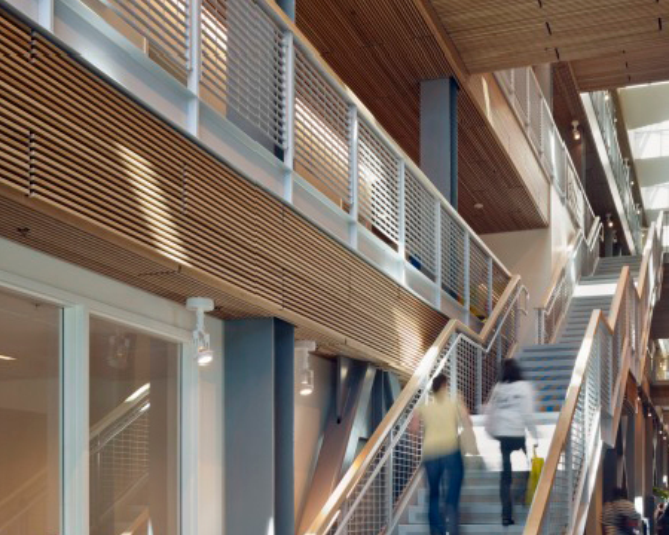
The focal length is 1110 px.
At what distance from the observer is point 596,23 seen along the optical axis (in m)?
11.9

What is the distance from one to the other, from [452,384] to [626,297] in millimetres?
5062

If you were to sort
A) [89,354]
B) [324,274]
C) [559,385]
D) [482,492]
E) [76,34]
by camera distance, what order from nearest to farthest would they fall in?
1. [76,34]
2. [89,354]
3. [324,274]
4. [482,492]
5. [559,385]

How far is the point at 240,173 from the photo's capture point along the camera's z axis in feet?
23.2

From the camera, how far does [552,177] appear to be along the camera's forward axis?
723 inches

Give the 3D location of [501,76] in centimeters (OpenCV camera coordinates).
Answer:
(233, -265, 1545)

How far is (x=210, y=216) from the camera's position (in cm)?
669

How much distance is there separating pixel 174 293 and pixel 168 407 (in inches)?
32.8

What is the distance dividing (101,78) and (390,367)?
5653 millimetres

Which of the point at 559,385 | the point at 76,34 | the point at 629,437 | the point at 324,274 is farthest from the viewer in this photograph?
the point at 629,437

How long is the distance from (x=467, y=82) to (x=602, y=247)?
21528 millimetres

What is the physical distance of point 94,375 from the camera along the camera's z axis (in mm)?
6703

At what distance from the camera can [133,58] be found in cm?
589

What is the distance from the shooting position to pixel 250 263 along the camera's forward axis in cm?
720

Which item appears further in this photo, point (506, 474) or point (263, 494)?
point (506, 474)

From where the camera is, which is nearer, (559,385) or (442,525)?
(442,525)

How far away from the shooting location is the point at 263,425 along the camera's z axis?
7.82m

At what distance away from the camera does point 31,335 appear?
6211 mm

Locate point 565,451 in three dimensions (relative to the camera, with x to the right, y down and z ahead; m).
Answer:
(1.89, 1.50, 8.92)

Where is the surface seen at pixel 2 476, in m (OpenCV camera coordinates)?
(-1.75, 1.10, 5.88)

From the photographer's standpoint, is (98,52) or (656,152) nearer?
(98,52)

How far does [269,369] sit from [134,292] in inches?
50.2

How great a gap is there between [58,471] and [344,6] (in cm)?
638
